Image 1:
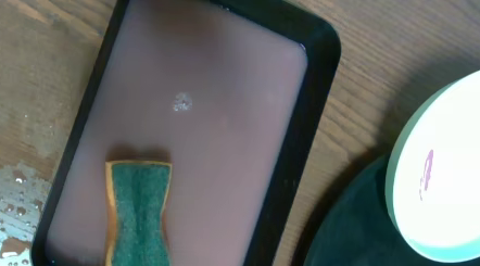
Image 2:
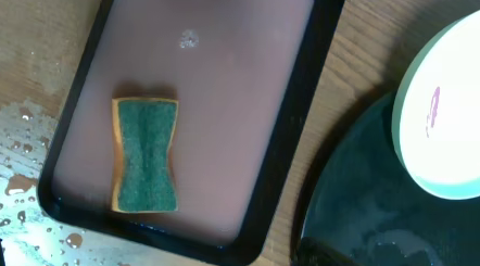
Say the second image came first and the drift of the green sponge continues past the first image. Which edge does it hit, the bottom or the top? the bottom
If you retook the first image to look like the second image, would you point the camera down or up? down
